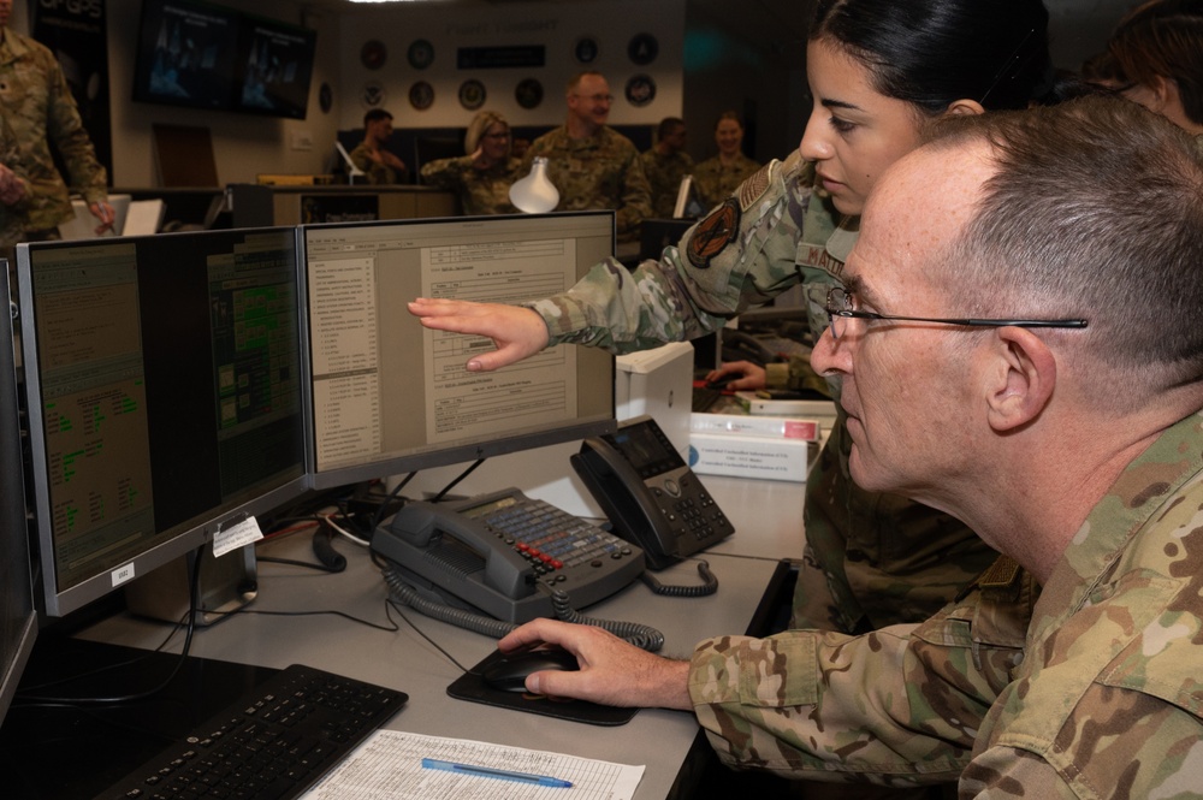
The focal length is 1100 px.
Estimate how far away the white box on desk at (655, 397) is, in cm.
191.7
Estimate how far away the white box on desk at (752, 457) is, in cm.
204.3
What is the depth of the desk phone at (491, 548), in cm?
140.5
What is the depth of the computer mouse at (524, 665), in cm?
115.6
